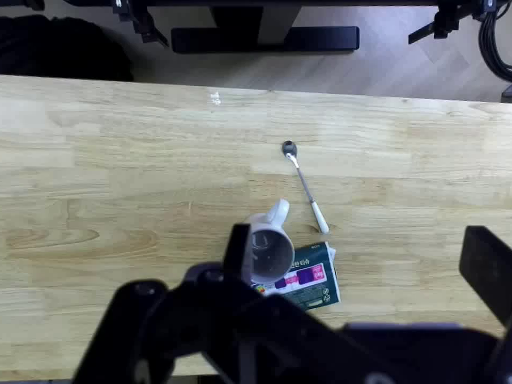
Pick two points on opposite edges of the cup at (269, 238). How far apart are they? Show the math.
Actual size: about 10.6 cm
Edge pixels: (267, 212), (274, 281)
Size in pixels = sqrt((274 - 267)^2 + (281 - 212)^2) = 69 px
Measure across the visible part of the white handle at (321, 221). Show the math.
Actual size: about 6.1 cm
Edge pixels: (313, 201), (326, 233)
Size in pixels = sqrt((326 - 313)^2 + (233 - 201)^2) = 35 px
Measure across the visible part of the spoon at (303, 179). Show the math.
Actual size: about 17.5 cm
Edge pixels: (285, 141), (328, 231)
Size in pixels = sqrt((328 - 285)^2 + (231 - 141)^2) = 100 px
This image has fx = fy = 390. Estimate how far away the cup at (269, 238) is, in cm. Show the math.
Depth = focal length * actual size / size in pixels = 390 * 10.6 / 69 = 59.9 cm
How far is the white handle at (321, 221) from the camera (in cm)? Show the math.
Depth = focal length * actual size / size in pixels = 390 * 6.1 / 35 = 68.0 cm
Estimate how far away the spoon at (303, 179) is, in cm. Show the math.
Depth = focal length * actual size / size in pixels = 390 * 17.5 / 100 = 68.2 cm
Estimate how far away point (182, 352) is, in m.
0.116
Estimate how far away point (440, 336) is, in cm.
9.4
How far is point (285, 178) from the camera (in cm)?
67.0
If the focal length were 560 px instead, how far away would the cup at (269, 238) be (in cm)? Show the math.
Depth = focal length * actual size / size in pixels = 560 * 10.6 / 69 = 86.0 cm
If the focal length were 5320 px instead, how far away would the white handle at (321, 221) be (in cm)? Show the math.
Depth = focal length * actual size / size in pixels = 5320 * 6.1 / 35 = 927.2 cm
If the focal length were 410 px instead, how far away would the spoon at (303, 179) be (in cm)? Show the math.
Depth = focal length * actual size / size in pixels = 410 * 17.5 / 100 = 71.8 cm
